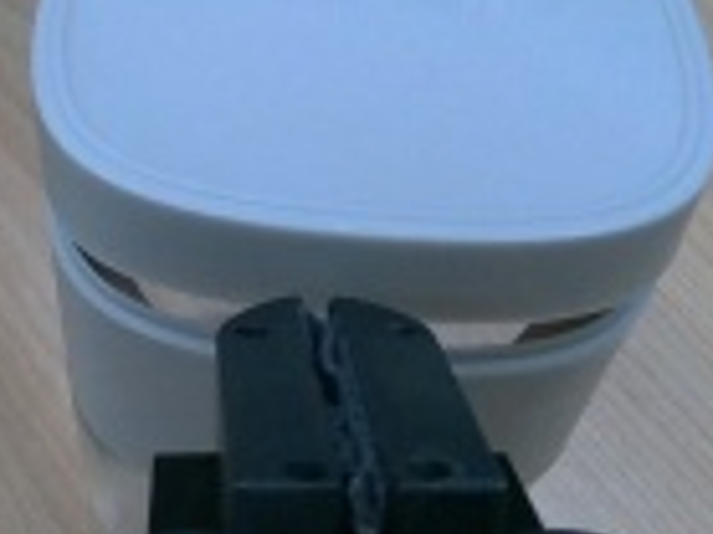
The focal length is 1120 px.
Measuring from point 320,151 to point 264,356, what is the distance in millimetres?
28

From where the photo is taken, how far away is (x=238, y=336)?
96mm

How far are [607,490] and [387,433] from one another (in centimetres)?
16.0

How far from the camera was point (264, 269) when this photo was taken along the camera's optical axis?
109mm

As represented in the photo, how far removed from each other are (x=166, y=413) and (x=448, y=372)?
0.049m

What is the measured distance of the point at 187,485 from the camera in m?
0.088

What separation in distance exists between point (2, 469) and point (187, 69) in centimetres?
12.6

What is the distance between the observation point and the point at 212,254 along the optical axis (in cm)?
11.0

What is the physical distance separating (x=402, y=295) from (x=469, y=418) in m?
0.029

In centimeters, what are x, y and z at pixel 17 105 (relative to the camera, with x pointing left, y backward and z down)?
(8.4, -27.0, -4.0)

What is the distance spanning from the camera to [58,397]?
22.5 centimetres

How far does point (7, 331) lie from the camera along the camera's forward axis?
23.3 centimetres

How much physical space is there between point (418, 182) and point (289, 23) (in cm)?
2.8

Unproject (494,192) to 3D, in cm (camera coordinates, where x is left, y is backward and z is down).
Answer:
(-1.5, -12.6, -0.8)

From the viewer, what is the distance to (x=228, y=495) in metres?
0.078

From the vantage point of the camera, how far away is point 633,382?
0.246m

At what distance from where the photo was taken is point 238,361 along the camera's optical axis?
0.304 ft

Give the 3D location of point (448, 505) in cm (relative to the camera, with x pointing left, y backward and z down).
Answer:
(-0.6, -7.7, 1.6)
